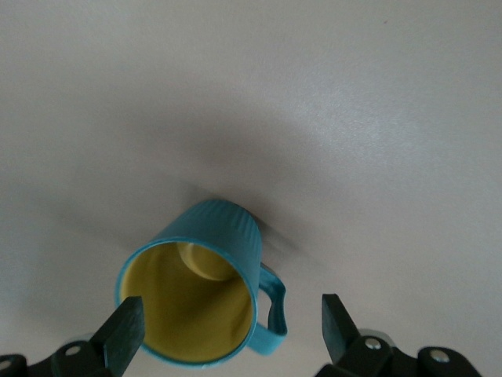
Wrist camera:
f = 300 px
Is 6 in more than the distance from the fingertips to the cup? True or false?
True
